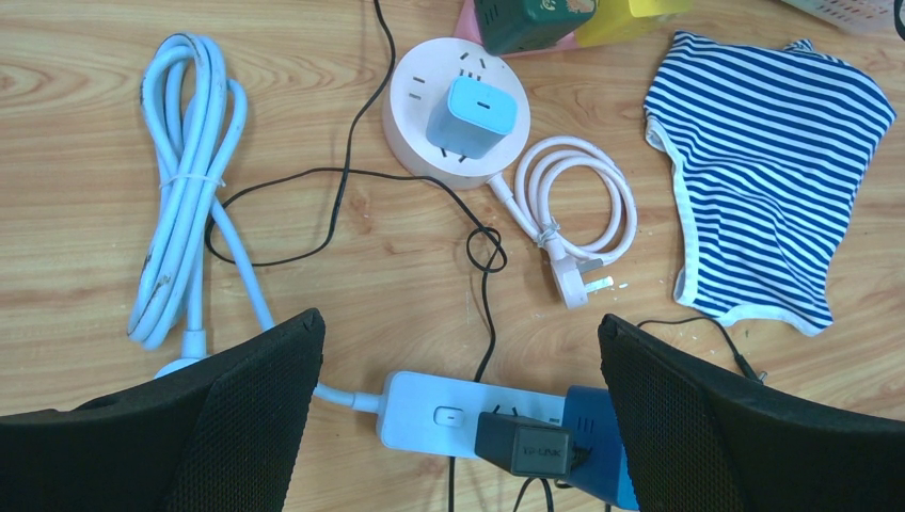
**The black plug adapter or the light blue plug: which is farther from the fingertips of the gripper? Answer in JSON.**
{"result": "light blue plug"}

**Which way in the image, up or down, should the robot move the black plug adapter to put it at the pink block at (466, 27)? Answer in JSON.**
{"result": "up"}

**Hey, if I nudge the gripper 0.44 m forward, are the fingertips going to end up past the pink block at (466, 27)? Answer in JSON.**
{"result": true}

